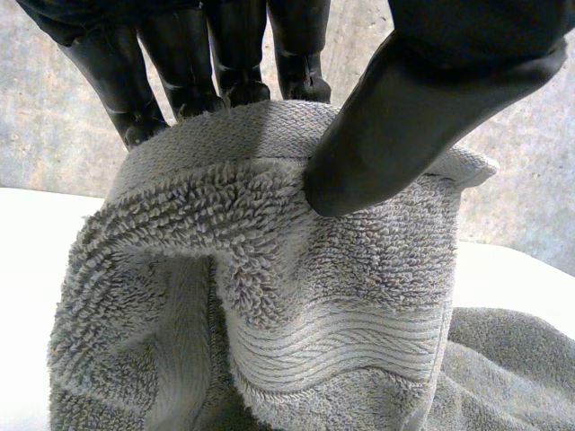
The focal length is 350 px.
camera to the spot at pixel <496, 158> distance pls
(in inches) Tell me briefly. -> The range from the camera to the spot at pixel <496, 158> is 33.9 in.
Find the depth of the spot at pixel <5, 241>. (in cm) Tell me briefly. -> The camera is separated from the spot at pixel <5, 241> by 43.1 cm.
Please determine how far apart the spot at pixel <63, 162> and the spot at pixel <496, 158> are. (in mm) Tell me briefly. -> From the spot at pixel <63, 162> to the spot at pixel <496, 158> it is 932 mm.
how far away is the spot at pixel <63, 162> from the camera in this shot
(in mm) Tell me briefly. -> From where the picture was taken, the spot at pixel <63, 162> is about 589 mm away.
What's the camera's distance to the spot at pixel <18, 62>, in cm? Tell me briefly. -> The depth of the spot at pixel <18, 62> is 52.7 cm.
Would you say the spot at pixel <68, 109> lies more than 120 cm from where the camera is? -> nope
